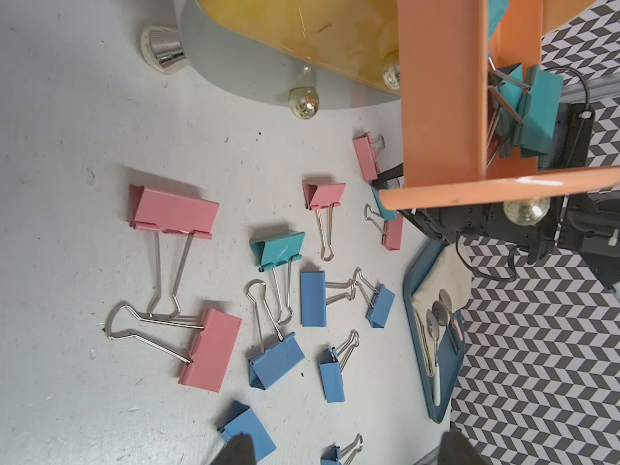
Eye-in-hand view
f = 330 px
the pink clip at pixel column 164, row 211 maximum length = 5.3 centimetres
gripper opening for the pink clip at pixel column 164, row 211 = 2.5 centimetres
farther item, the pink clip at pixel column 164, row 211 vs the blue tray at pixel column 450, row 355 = the blue tray
